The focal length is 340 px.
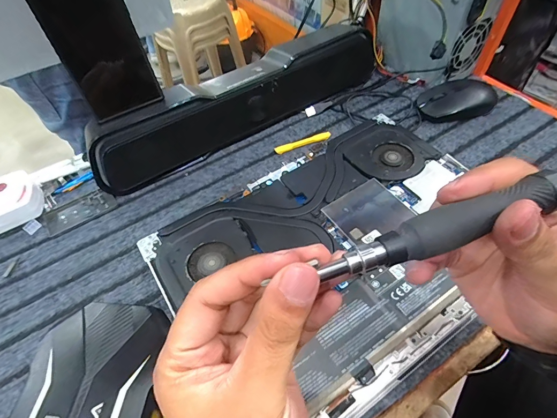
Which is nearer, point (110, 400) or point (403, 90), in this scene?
point (110, 400)

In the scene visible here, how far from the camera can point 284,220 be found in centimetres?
36.5

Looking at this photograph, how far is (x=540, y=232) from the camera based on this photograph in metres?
0.15

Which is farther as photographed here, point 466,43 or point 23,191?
point 466,43

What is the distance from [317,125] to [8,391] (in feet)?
1.47

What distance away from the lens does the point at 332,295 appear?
0.540 feet

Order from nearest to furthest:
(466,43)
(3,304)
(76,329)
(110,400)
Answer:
(110,400) → (76,329) → (3,304) → (466,43)

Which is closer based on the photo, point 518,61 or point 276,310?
point 276,310

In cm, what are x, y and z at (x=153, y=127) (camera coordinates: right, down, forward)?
(-14.8, -9.7, 40.5)

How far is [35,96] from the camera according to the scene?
77.0cm

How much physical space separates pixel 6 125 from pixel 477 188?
2296 mm

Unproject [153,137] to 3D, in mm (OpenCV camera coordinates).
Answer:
(-152, -86, 412)

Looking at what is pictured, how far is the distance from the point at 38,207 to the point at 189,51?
121.1 cm

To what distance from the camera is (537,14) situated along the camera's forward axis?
2.119ft

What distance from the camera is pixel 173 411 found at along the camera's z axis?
0.15 metres

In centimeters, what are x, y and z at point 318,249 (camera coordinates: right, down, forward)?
(1.8, 1.8, 15.5)

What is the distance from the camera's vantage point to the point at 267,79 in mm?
438

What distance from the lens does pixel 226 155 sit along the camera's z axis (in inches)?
18.24

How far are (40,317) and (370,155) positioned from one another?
1.307 ft

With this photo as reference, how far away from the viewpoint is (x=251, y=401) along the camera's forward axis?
139 millimetres

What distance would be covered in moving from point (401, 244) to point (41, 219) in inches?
16.73

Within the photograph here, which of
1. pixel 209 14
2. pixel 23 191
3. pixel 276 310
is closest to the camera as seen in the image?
pixel 276 310

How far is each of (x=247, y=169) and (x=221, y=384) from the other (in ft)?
1.06
